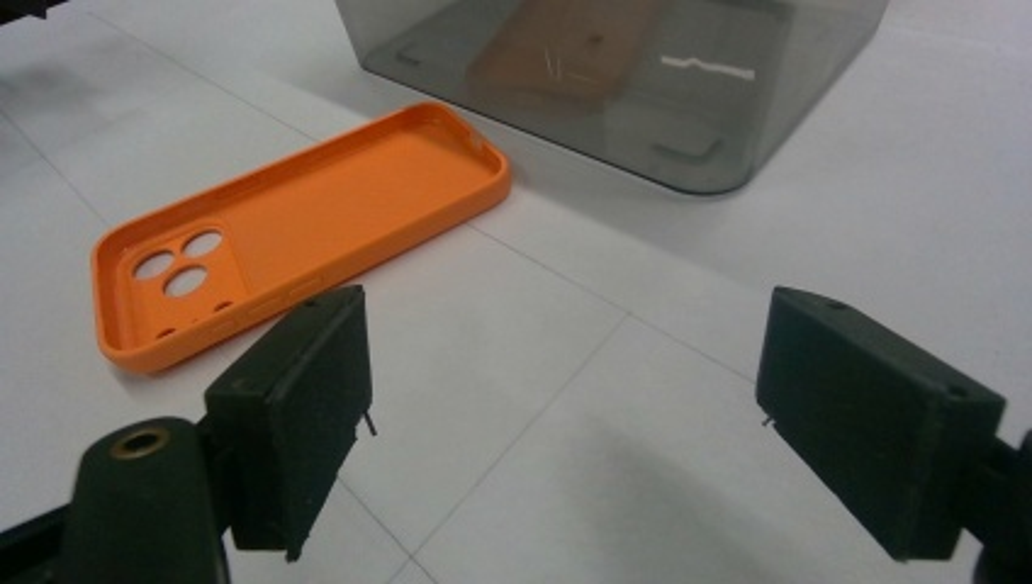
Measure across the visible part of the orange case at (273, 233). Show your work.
Actual size ≈ 15.5 cm
Endpoints: (95, 320), (478, 134)
Size in the image = √((478 - 95)² + (320 - 134)²) = 426 px
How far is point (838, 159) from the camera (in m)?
0.200
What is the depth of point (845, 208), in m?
0.184
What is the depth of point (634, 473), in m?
0.135
